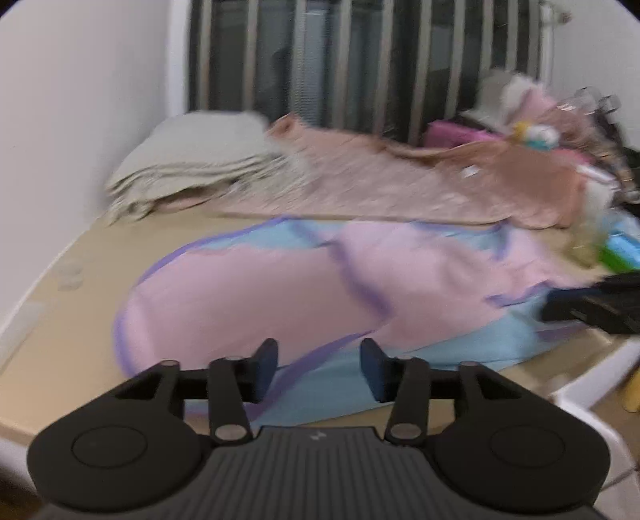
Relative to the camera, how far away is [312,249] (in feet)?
1.085

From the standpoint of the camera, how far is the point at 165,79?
0.677 metres

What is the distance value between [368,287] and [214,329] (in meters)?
0.139

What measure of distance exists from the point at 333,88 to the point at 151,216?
0.689 meters

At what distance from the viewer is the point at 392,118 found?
935 mm

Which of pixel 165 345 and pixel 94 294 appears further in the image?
pixel 94 294

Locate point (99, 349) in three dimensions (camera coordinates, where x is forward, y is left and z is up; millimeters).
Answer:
(187, 177, -63)

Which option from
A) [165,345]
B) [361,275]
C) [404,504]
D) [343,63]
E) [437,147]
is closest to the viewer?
[404,504]

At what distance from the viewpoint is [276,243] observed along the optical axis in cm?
33.7

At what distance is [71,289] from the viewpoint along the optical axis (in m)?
0.246

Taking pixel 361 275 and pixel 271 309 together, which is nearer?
pixel 271 309

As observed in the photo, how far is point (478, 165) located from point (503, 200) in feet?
0.539

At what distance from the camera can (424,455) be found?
0.171 ft

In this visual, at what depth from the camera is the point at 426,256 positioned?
32.3cm

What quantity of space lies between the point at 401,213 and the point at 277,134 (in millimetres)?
495

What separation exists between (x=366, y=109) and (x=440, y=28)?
434 mm

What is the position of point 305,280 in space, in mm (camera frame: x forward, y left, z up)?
(278, 14, -8)

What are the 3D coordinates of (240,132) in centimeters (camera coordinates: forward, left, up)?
(48.0, 14.1, 24.8)

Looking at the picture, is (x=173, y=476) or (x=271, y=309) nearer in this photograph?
(x=173, y=476)

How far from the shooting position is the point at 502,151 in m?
0.600

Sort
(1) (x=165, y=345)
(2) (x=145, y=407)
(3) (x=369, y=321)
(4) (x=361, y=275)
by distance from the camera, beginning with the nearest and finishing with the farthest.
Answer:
(2) (x=145, y=407)
(1) (x=165, y=345)
(3) (x=369, y=321)
(4) (x=361, y=275)

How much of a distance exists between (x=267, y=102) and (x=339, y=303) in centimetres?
78.1

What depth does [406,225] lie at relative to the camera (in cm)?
39.8
